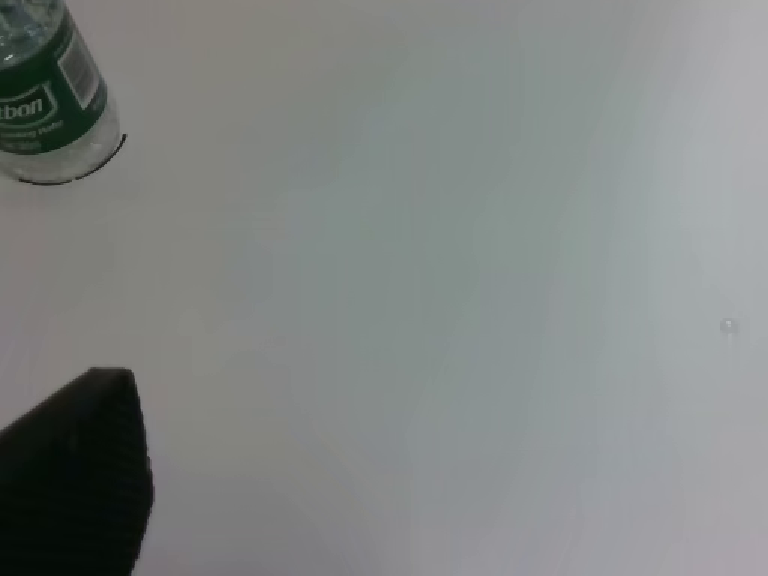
From the fingertips, the distance to the bottle near <45, 98> comes to 34.1 cm.
